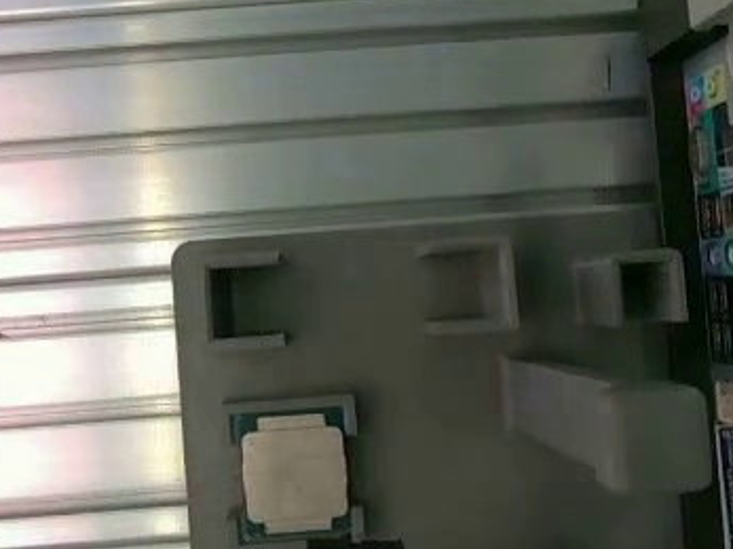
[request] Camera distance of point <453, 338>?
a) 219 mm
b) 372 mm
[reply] b
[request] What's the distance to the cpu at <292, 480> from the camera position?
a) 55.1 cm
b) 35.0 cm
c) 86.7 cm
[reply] b
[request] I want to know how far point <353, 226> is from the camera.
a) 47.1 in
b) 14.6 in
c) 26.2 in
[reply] b
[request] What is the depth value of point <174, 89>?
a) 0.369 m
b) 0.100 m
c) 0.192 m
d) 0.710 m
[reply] a
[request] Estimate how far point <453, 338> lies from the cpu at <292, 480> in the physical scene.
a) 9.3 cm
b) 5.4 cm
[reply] a
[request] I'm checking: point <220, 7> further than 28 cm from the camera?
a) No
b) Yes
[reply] b
